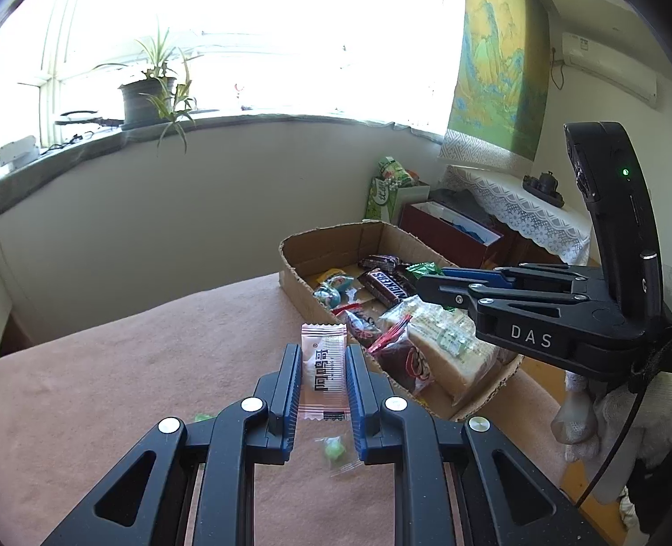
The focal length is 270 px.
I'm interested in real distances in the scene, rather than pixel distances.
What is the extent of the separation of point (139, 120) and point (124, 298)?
1.499 ft

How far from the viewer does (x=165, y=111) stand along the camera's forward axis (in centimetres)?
34.1

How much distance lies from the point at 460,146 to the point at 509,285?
44.07 inches

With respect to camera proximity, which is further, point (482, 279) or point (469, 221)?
point (469, 221)

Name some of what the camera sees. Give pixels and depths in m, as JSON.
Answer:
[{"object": "pink sachet", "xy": [323, 372], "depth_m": 0.112}, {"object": "cardboard box", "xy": [329, 245], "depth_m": 0.356}]

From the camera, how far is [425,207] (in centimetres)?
91.7

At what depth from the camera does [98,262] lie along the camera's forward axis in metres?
0.48

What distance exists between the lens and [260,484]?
0.486ft

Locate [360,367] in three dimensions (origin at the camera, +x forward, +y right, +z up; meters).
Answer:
(0.100, 0.009, -0.036)

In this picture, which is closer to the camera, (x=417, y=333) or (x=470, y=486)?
(x=470, y=486)

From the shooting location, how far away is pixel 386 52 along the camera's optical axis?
4.525 ft

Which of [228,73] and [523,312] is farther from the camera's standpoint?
[228,73]

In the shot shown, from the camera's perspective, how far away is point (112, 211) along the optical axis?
1.499 ft

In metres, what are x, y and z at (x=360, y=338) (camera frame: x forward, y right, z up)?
(0.239, 0.022, -0.058)

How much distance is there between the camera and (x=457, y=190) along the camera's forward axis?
109.8cm

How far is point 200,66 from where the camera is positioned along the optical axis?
2.932 feet

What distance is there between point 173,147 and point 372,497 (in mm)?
680

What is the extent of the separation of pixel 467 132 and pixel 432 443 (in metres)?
1.29
